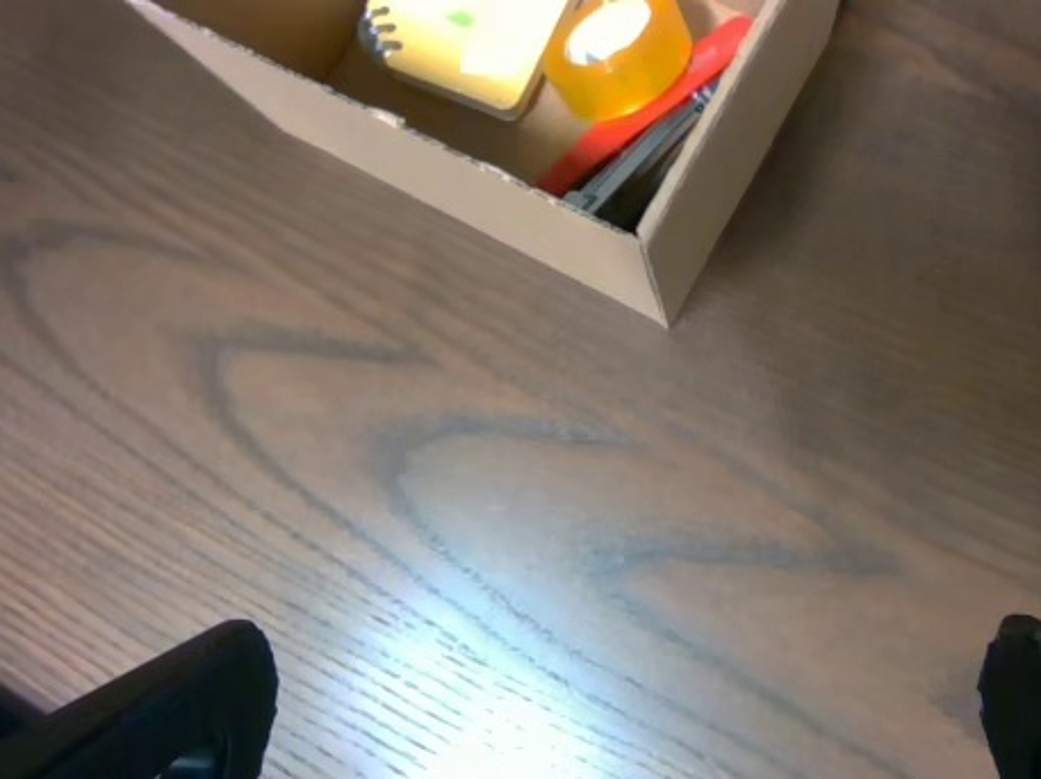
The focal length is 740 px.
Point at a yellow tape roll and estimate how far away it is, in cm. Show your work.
Location: (616, 58)
Edges: (545, 60), (686, 60)
Apparent size = 686 - 545 = 141 px
Physical size ≈ 5.2 cm
Depth = focal length × physical size / apparent size = 740 × 5.2 / 141 = 27.3 cm
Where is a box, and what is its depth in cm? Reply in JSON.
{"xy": [367, 110], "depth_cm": 20.3}
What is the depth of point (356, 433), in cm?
30.0
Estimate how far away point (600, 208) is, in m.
0.282
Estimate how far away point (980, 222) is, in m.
0.278
